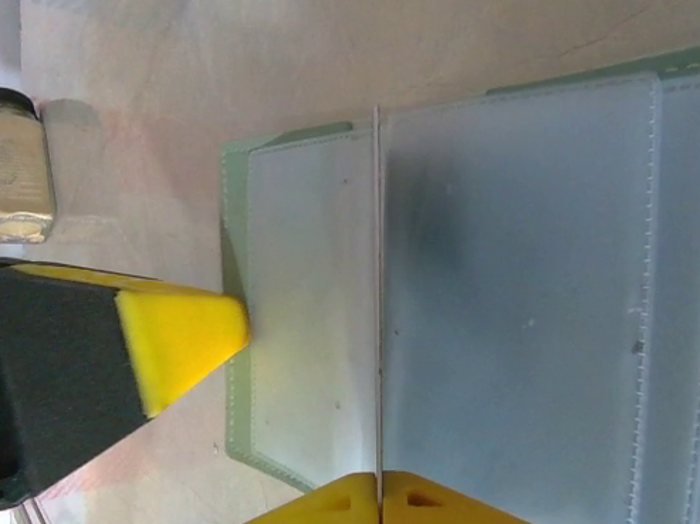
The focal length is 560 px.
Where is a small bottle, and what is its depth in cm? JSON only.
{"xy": [10, 164], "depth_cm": 37.8}
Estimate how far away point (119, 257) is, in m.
0.291
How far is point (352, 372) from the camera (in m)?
0.145
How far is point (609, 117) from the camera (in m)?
0.089
